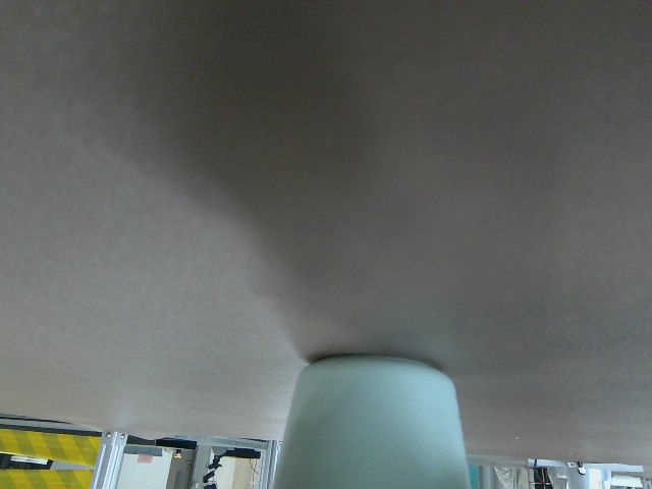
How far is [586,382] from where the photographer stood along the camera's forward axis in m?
0.175

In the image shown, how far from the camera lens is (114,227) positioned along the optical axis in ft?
0.277

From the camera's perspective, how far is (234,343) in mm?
160

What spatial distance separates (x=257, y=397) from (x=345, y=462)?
15.9cm

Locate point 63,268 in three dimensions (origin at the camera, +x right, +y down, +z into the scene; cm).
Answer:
(-5.9, 0.5, 10.6)

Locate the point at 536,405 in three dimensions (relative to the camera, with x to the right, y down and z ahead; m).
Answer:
(0.104, 0.079, 0.235)

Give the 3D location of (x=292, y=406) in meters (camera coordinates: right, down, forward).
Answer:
(-0.012, 0.055, 0.164)

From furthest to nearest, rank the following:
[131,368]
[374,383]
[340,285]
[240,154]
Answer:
[131,368] > [374,383] > [340,285] > [240,154]

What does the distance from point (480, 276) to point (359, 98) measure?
5.4 centimetres

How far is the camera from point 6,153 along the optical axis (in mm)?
65

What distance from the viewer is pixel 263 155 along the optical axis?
2.40 inches

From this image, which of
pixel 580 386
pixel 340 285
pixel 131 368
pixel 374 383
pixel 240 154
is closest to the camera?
pixel 240 154

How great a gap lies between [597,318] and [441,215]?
0.202 feet

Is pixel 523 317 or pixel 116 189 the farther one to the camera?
pixel 523 317

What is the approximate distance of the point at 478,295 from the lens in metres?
0.101

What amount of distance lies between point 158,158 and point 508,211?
0.163 ft

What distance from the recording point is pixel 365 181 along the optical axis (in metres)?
0.065

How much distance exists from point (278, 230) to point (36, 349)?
172 millimetres

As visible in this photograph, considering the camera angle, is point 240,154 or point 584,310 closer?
point 240,154

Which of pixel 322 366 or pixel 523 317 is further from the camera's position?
pixel 322 366

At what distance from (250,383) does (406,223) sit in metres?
0.185

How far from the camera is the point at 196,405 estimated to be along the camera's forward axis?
353 millimetres

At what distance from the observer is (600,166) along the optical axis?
0.058 meters
